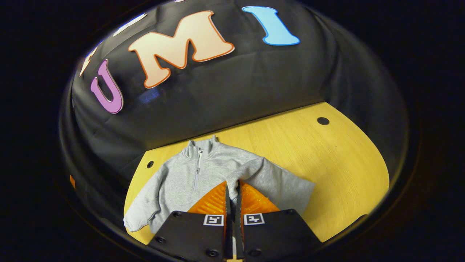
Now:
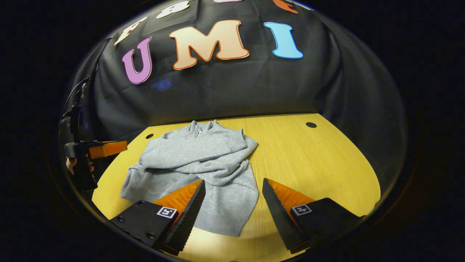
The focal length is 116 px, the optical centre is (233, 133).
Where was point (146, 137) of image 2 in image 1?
[147, 166]
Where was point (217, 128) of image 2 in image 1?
[219, 150]
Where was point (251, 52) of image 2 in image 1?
[236, 45]
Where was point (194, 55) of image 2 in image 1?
[165, 65]
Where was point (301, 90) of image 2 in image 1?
[305, 80]
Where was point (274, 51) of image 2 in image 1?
[265, 39]
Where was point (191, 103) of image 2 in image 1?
[181, 120]
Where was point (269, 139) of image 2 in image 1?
[280, 151]
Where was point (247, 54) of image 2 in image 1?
[231, 47]
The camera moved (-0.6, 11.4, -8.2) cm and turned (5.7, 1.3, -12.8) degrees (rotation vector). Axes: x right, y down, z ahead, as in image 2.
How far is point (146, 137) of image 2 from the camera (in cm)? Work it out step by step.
Match in image 1: (147, 166)
Lens distortion: too large to triangulate
Depth ~ 55.5 cm
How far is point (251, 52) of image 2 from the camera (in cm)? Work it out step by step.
Match in image 1: (236, 45)
Lens distortion: too large to triangulate
Depth ~ 41.3 cm
